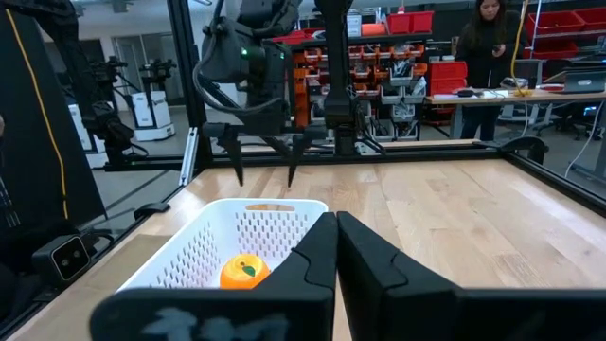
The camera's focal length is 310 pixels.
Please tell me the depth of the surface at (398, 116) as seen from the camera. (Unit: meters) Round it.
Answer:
2.18
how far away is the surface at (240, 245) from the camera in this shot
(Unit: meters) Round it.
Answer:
0.39
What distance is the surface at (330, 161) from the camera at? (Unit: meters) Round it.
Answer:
0.74
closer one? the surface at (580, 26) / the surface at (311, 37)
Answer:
surface at (311, 37)
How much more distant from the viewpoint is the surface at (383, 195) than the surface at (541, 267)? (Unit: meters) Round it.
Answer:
0.21
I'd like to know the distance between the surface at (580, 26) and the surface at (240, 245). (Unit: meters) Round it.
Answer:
4.69
